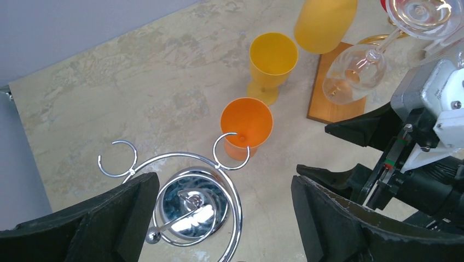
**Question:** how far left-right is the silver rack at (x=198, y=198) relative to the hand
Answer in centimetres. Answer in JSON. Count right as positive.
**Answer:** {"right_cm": -6.5}

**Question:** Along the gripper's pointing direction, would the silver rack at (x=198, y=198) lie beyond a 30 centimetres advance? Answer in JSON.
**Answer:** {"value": false}

